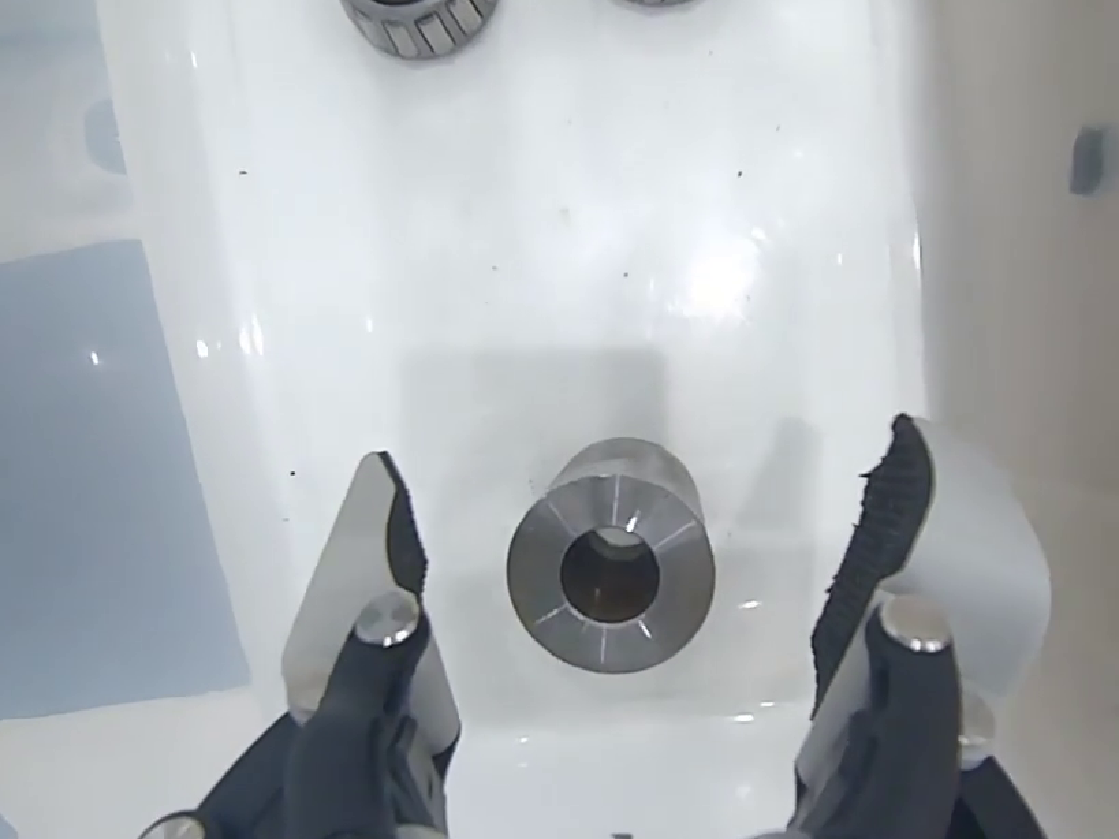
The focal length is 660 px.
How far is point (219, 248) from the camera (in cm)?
16.4
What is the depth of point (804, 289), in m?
0.156
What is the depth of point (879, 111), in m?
0.148
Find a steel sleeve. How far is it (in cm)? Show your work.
Location: (608, 574)
Edges: (543, 497), (699, 628)
Size in the image = √((699 - 543)² + (628 - 497)²) = 204 px
Real size ≈ 3.6 cm
Distance from the camera = focal length · real size / size in the image = 660 · 3.6 / 204 = 11.6 cm
